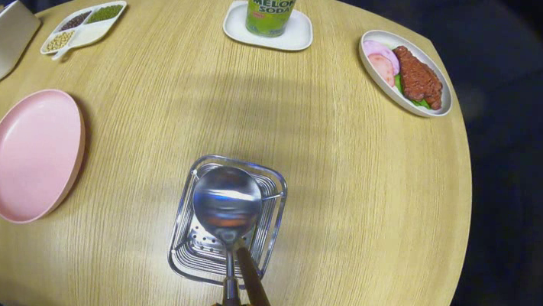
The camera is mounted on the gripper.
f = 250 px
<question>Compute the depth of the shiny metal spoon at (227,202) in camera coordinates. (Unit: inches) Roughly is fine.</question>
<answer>6 inches</answer>
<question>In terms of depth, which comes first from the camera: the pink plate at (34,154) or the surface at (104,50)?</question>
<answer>the pink plate at (34,154)</answer>
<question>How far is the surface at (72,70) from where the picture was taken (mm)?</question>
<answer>290 millimeters</answer>
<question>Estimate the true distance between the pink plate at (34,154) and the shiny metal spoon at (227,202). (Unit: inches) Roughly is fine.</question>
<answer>12 inches</answer>
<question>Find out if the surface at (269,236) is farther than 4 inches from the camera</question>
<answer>yes</answer>
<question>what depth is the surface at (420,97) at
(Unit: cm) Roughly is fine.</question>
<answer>35 centimeters</answer>
